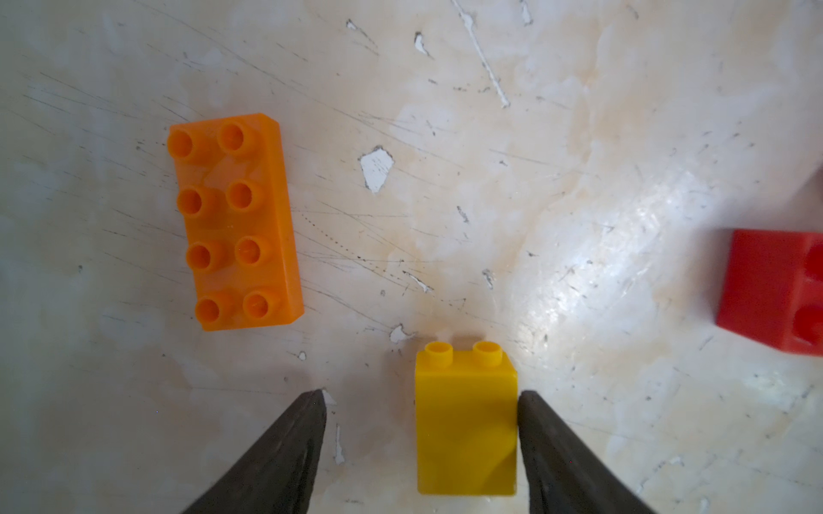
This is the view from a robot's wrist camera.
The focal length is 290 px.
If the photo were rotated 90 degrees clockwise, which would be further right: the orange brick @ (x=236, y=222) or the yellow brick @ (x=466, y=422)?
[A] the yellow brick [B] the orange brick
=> [B] the orange brick
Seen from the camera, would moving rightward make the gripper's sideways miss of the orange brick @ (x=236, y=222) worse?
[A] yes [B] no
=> [A] yes
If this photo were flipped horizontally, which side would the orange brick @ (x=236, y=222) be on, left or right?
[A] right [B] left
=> [A] right
